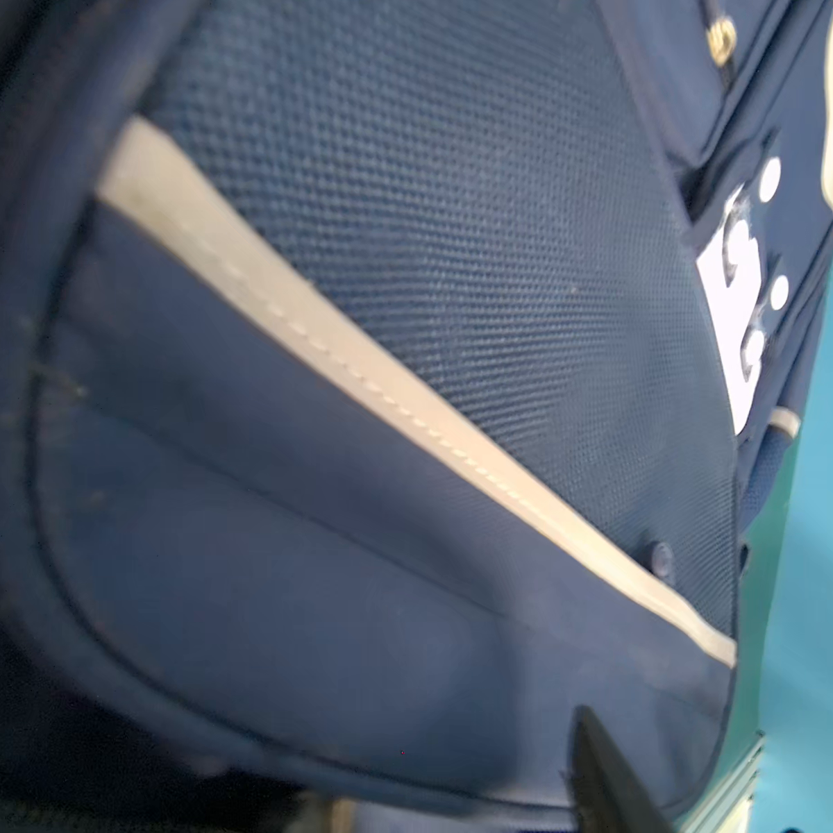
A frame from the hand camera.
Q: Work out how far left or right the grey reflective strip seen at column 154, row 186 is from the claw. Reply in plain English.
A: The horizontal offset in the image from the tool tip to the grey reflective strip seen at column 154, row 186 is 34 millimetres left.
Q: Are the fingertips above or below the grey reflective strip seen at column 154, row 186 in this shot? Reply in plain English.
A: The fingertips appear below the grey reflective strip seen at column 154, row 186 in the shot.
